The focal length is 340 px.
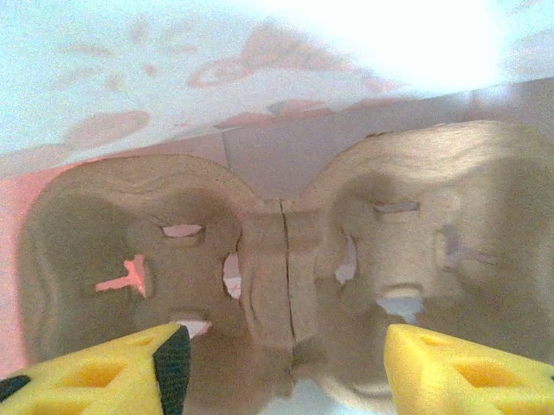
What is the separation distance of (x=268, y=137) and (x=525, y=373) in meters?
0.154

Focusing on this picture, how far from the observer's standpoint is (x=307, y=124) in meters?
0.187

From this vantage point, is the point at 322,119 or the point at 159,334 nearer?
the point at 159,334

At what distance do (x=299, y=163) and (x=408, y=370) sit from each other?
0.447ft

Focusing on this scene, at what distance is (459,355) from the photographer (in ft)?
0.227

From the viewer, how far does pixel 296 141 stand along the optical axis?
0.190 meters

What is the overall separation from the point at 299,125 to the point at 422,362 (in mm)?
143

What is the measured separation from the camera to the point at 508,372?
2.52 inches

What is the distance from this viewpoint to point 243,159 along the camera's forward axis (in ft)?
0.636

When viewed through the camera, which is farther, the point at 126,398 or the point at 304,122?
the point at 304,122

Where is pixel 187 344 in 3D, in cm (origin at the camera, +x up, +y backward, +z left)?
(-3.7, -9.4, 2.5)

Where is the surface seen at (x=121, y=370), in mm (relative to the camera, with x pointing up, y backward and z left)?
(-32, -67, 31)

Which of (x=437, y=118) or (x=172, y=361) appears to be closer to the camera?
(x=172, y=361)

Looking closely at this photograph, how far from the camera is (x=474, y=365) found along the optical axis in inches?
2.73

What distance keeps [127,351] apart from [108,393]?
0.59 inches

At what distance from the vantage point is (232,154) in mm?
193

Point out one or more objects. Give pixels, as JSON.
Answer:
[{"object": "pulp carrier", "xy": [286, 268]}]

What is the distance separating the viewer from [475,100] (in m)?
0.181
